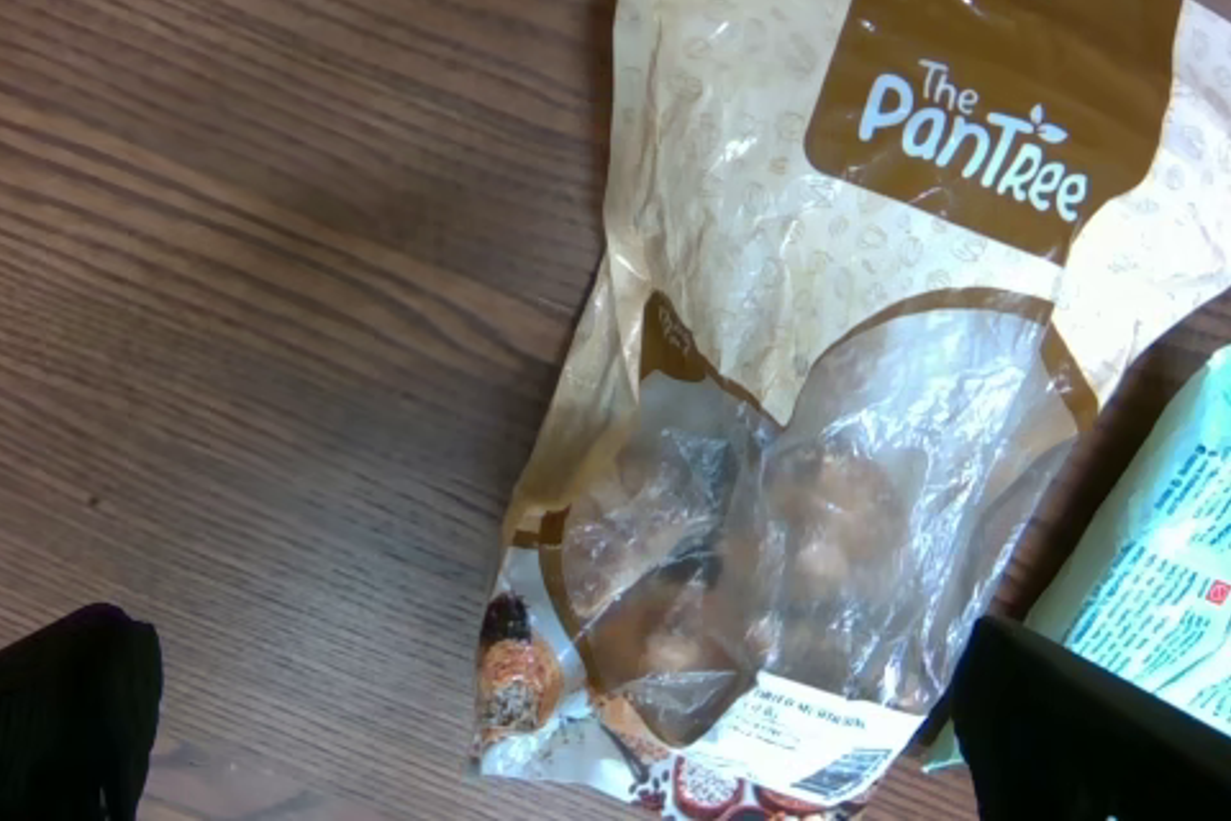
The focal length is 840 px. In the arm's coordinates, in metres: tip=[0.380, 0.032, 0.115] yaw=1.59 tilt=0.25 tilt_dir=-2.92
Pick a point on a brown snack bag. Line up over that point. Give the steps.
Brown snack bag: at (957, 139)
Spot straight below the gripper: (561, 403)
Gap right in the image ~ 0.076 m
Gap up in the image ~ 0.062 m
Image right, in the arm's axes = (cos(yaw), sin(yaw)) = (cos(1.59), sin(1.59)) = (-0.019, 1.000)
Image up, in the arm's axes = (-sin(yaw), cos(yaw)) = (-1.000, -0.019)
Move = gap right * image right + gap up * image up = 0.076 * (-0.019, 1.000) + 0.062 * (-1.000, -0.019) = (-0.063, 0.075) m
Target = tip + move = (0.380, 0.032) + (-0.063, 0.075) = (0.317, 0.107) m
Length of the move = sqrt((-0.063)**2 + 0.075**2) = 0.098 m
Lined up before the move (within 0.02 m)? 0.098 >= 0.02, so no
